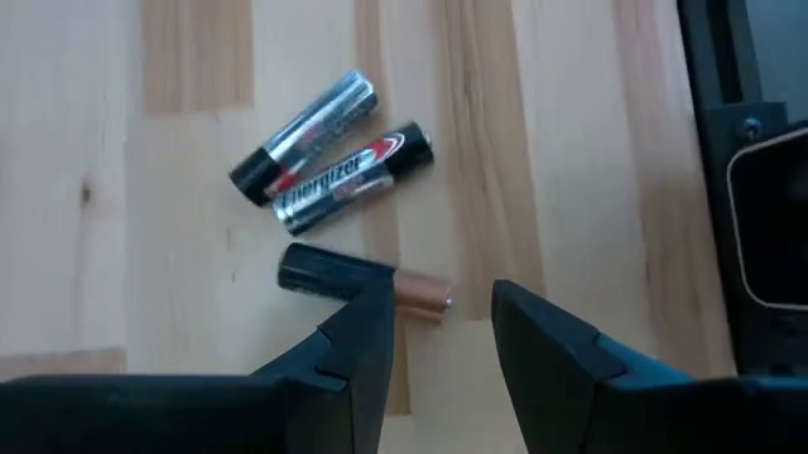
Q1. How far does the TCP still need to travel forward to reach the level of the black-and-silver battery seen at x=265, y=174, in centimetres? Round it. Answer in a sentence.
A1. Ignoring sideways offset, the black-and-silver battery seen at x=265, y=174 is ahead of the fingertips along the tool axis by 2 centimetres.

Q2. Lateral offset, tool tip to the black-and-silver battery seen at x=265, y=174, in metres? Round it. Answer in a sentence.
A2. To line the gripper up with the black-and-silver battery seen at x=265, y=174, it needs to move 0.05 metres left.

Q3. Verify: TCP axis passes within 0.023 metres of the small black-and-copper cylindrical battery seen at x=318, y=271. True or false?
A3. false

